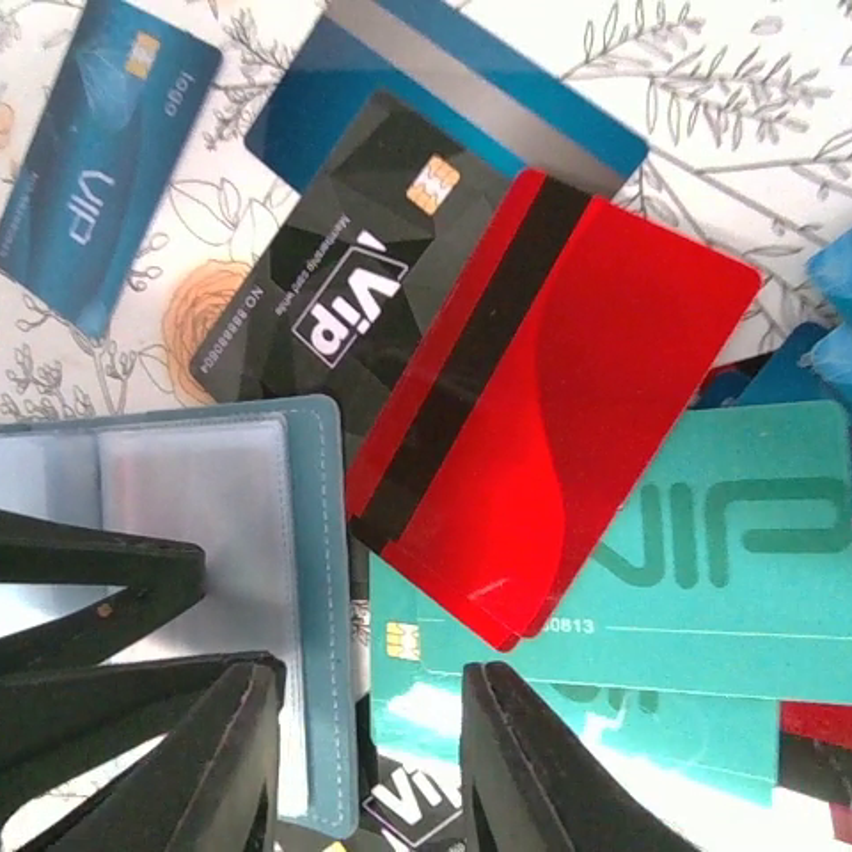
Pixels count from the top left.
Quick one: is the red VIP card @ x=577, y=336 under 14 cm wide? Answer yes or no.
yes
